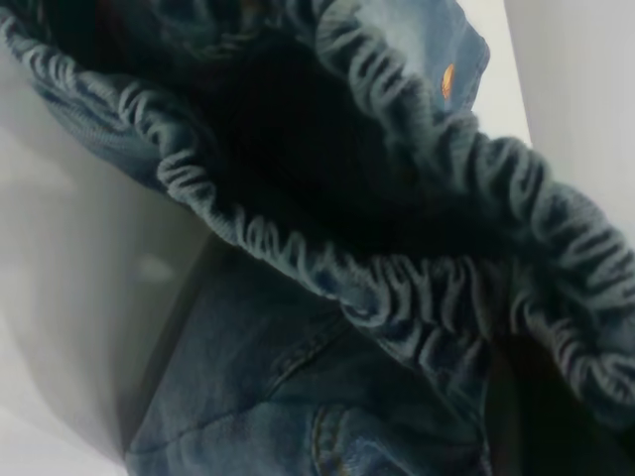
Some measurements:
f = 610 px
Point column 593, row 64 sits 65cm from the camera.
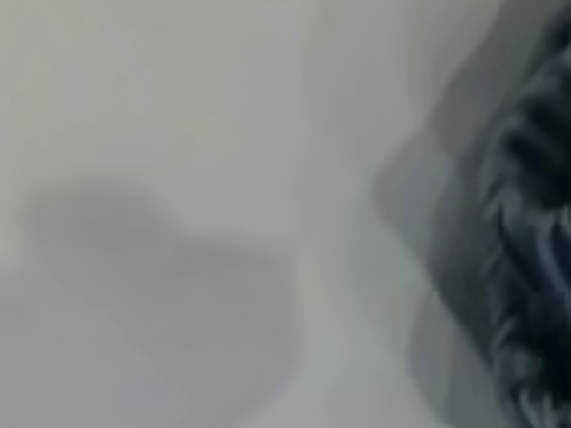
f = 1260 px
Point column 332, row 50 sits 22cm from the camera.
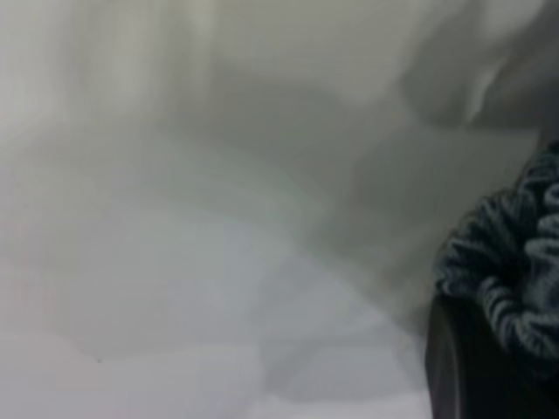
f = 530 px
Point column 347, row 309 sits 13cm from the camera.
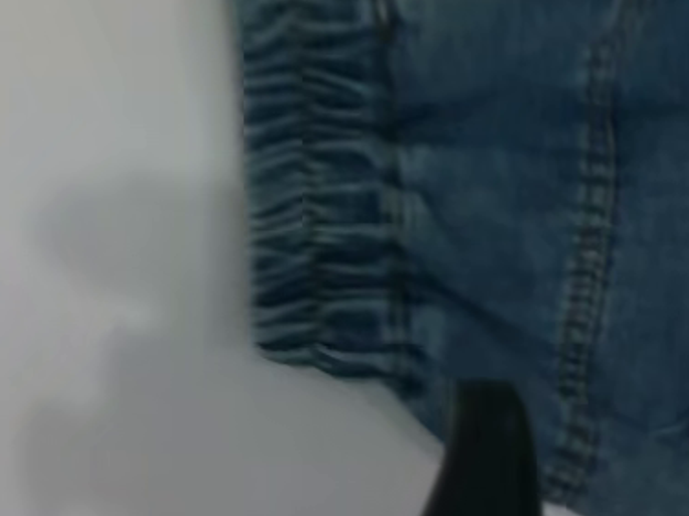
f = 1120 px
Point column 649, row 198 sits 33cm from the camera.
